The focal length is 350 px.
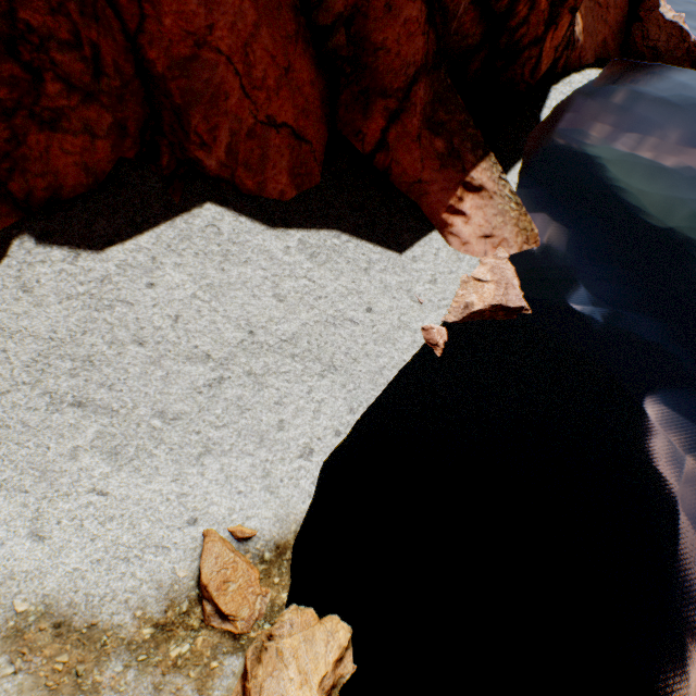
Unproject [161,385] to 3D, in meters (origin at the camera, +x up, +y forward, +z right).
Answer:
(-0.75, 6.94, -3.72)

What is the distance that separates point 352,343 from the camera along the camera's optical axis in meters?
8.67

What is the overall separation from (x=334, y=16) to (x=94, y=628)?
47.4ft

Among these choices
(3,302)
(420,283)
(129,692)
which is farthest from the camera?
(420,283)

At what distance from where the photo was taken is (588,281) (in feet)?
36.4

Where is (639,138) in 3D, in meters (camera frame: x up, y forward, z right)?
(9.74, 16.19, 13.58)

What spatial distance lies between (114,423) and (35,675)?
360 cm

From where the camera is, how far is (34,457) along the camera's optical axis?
6051 mm

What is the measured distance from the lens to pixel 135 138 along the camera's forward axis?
787 cm

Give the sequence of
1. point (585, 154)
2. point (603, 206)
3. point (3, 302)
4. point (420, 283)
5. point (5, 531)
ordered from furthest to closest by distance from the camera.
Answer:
point (585, 154) > point (603, 206) > point (420, 283) > point (3, 302) > point (5, 531)

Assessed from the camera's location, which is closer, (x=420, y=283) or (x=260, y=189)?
(x=260, y=189)

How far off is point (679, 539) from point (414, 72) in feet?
43.5

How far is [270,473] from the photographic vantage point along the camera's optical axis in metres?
7.05

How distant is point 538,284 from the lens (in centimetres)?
1081

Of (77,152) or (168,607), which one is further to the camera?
(77,152)

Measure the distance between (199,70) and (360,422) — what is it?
28.7ft

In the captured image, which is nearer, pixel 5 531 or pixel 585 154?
pixel 5 531

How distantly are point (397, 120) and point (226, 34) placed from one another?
4910mm

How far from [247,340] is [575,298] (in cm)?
974

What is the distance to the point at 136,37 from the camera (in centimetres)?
736

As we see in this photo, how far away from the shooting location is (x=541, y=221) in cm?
1243

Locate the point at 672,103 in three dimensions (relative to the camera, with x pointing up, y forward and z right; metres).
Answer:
(12.99, 18.52, 17.27)

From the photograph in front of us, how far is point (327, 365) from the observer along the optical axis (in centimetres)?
826
